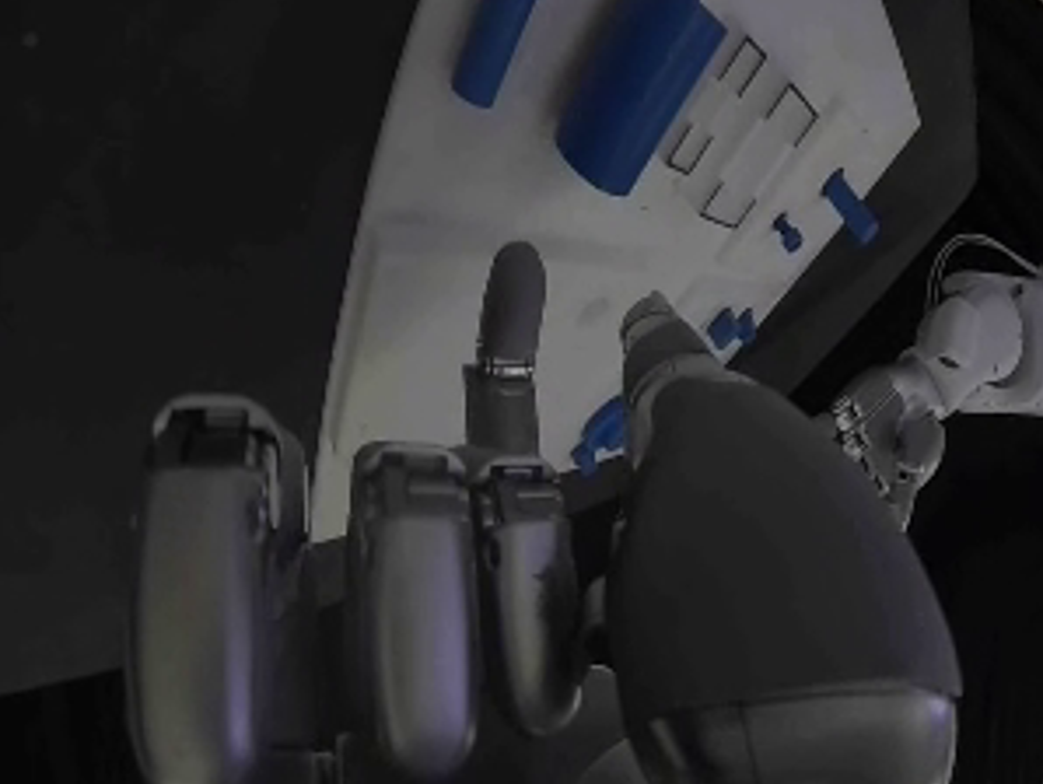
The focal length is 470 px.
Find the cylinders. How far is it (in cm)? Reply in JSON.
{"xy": [642, 78], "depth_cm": 13.2}
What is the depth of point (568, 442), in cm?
38.8
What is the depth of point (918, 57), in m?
0.246
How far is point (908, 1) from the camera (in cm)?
20.1
